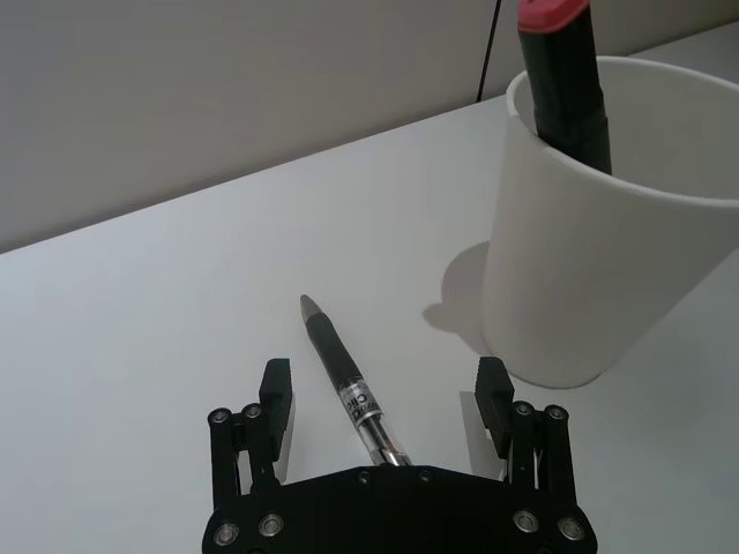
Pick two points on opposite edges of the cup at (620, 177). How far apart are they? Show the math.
True span ≈ 12.5 cm
Edge pixels: (594, 377), (637, 59)
Apparent span = √((637 − 594)² + (377 − 59)²) = 321 px
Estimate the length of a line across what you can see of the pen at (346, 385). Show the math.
True span ≈ 1.2 cm
Edge pixels: (336, 391), (362, 376)
Apparent span = √((362 − 336)² + (391 − 376)²) = 30 px
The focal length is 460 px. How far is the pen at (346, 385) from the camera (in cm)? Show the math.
Depth = focal length × true span ÷ apparent span = 460 × 1.2 ÷ 30 = 18.4 cm
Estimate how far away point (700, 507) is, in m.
0.168
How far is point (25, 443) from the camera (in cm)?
17.8
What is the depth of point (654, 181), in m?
0.179
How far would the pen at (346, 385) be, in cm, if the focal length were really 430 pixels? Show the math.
Depth = focal length × true span ÷ apparent span = 430 × 1.2 ÷ 30 = 17.2 cm
